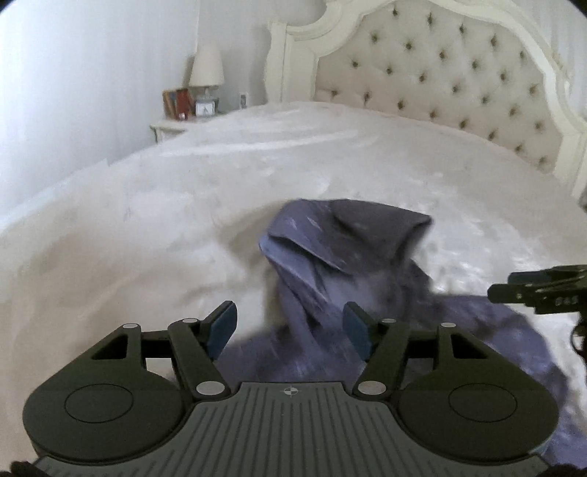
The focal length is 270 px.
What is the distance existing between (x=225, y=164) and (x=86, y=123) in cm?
103.4

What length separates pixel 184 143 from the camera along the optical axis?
0.627 m

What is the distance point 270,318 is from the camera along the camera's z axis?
262 mm

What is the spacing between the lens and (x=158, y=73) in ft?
3.813

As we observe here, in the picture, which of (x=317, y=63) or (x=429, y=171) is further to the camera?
(x=317, y=63)

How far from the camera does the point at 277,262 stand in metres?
0.282

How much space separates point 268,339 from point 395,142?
28.82 inches

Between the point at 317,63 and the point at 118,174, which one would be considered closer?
the point at 118,174

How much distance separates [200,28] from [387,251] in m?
1.754

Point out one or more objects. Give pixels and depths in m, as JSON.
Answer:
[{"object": "nightstand", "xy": [169, 127], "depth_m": 1.169}, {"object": "lamp", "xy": [206, 66], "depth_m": 1.183}, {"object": "white bedspread", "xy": [165, 206], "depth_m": 0.391}, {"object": "purple hooded garment", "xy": [341, 257], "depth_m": 0.322}, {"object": "tufted cream headboard", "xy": [440, 81], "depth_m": 0.859}]

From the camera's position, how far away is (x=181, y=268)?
0.297 meters

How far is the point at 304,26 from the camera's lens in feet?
3.173

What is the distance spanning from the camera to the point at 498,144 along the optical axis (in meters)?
0.878

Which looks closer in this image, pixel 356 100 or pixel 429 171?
pixel 429 171

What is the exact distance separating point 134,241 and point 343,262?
0.881 feet

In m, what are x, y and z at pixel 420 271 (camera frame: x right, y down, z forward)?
(0.153, 0.032, 0.306)

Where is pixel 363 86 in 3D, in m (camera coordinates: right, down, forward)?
(0.295, -0.684, 1.015)

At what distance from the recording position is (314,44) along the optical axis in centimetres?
100.5
